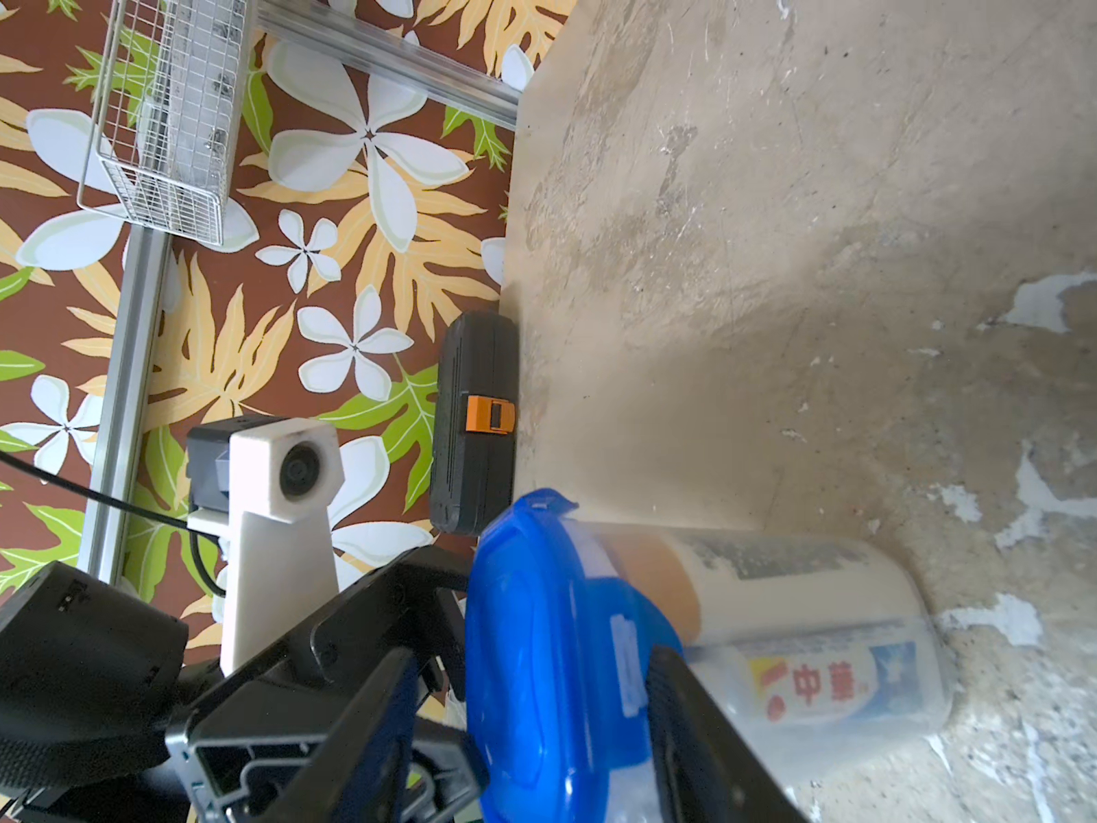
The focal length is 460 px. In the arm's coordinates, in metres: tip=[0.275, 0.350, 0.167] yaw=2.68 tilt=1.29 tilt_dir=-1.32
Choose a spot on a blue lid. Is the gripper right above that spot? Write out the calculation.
Blue lid: at (563, 632)
Going straight down, the gripper lands at: (584, 669)
Offset right in the picture: about -0.004 m
Offset up in the picture: about 0.007 m
Picture right, in the arm's axes = (cos(yaw), sin(yaw)) = (cos(2.68), sin(2.68)) = (-0.895, 0.445)
Picture up, in the arm's axes = (-sin(yaw), cos(yaw)) = (-0.445, -0.895)
Move = offset right * picture right + offset up * picture up = -0.004 * (-0.895, 0.445) + 0.007 * (-0.445, -0.895) = (0.000, -0.008) m
New position = tip + move = (0.275, 0.350) + (0.000, -0.008) = (0.275, 0.342) m
Length of the move = sqrt(0.000^2 + (-0.008)^2) = 0.008 m
Lined up (within 0.02 m)? 0.008 < 0.02, so yes
